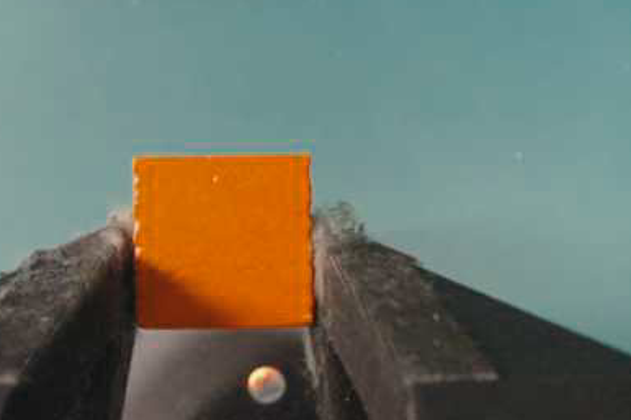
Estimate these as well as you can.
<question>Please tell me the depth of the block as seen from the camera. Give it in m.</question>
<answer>0.150</answer>
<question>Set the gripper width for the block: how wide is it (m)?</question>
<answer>0.025</answer>
